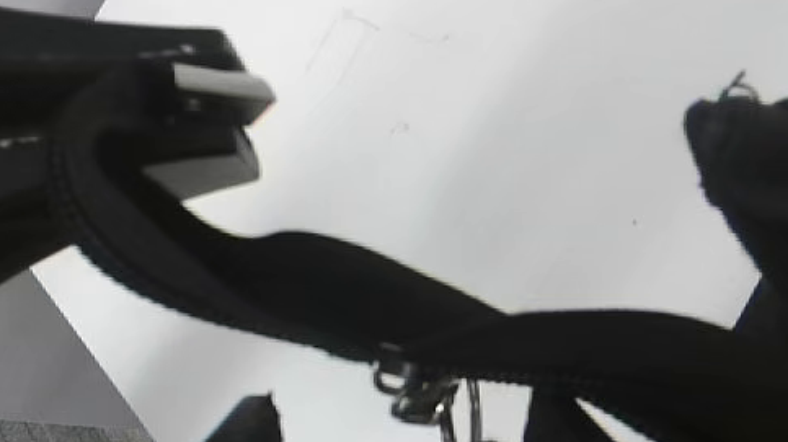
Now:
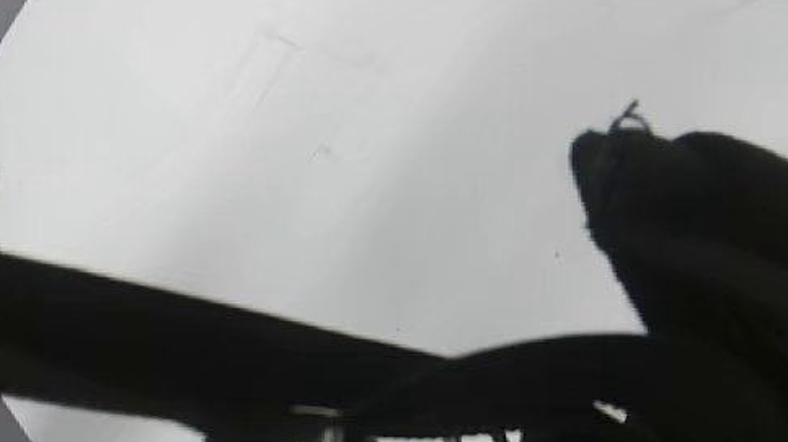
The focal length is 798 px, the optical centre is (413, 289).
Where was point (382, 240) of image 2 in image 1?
[459, 212]
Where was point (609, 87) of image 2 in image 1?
[685, 59]
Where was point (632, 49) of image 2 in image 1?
[709, 21]
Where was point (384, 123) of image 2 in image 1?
[460, 98]
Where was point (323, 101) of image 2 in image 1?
[401, 79]
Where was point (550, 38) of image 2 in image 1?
[626, 12]
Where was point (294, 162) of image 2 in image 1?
[373, 138]
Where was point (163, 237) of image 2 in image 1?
[248, 211]
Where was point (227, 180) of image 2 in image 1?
[308, 156]
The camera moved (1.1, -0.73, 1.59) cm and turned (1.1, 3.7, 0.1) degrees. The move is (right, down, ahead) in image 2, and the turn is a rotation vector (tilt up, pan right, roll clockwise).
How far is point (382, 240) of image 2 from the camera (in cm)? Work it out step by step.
In image 1: (459, 212)
Lens distortion: small
Corrected for the turn = (459, 212) rotated by (-1.1, -3.7, -0.1) degrees = (407, 228)
Parallax in x = 407 - 382 = 25 px
Pixels from centre = 407 - 413 = -6 px
Depth = (focal length * move right - pixels from centre * move ahead) / parallax = (798 * 1.1 - (-6) * 1.59) / 25 = (877.8 - (-9.54)) / 25 = 887.34 / 25 = 35.5 cm
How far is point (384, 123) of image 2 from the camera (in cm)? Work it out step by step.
In image 1: (460, 98)
Lens distortion: small
Corrected for the turn = (460, 98) rotated by (-1.1, -3.7, -0.1) degrees = (408, 114)
Parallax in x = 408 - 384 = 24 px
Pixels from centre = 408 - 413 = -5 px
Depth = (focal length * move right - pixels from centre * move ahead) / parallax = (798 * 1.1 - (-5) * 1.59) / 24 = (877.8 - (-7.95)) / 24 = 885.75 / 24 = 36.9 cm
